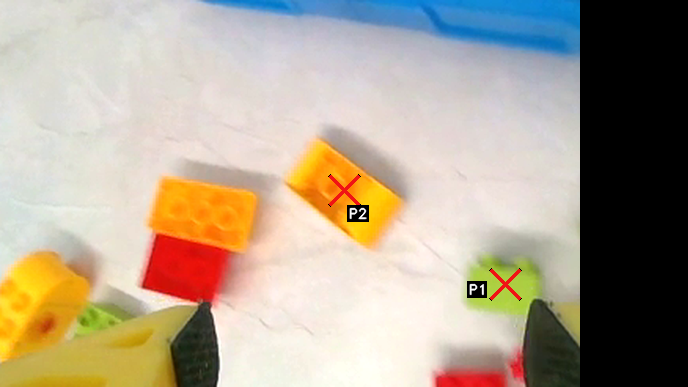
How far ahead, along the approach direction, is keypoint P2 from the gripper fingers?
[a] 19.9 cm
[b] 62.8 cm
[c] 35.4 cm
[a]
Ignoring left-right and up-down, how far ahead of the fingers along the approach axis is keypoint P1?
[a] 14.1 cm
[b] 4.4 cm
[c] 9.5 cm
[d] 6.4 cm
[a]
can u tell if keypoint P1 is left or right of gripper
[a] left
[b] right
[b]
